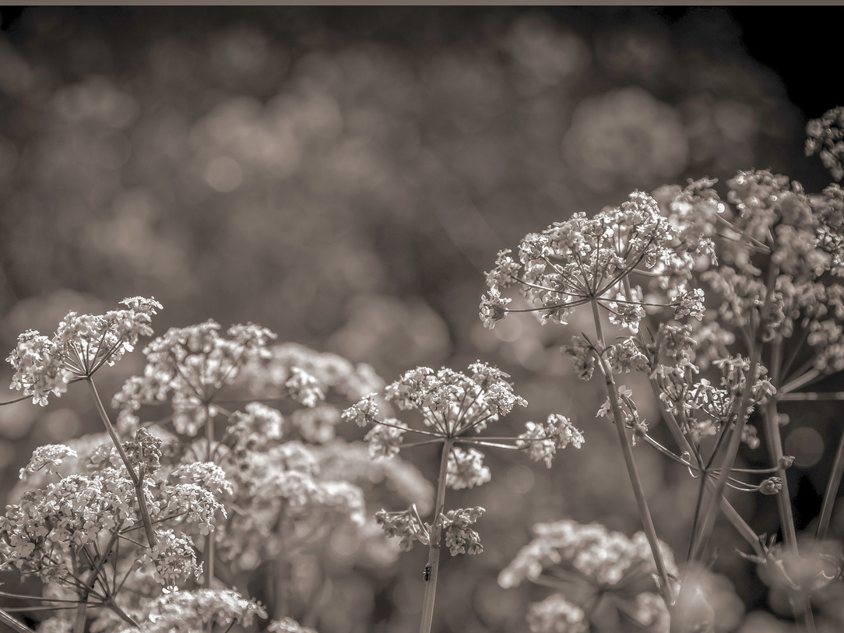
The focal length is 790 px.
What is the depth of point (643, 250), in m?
0.190
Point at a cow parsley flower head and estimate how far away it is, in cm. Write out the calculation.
Pixel: (596, 263)
Edge pixels: (483, 297), (708, 237)
Size in pixels = √((708 − 483)² + (297 − 237)²) = 233 px
Actual size ≈ 5.7 cm
Depth = focal length × actual size / size in pixels = 790 × 5.7 / 233 = 19.3 cm
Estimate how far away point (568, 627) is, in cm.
25.7
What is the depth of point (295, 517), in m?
0.271
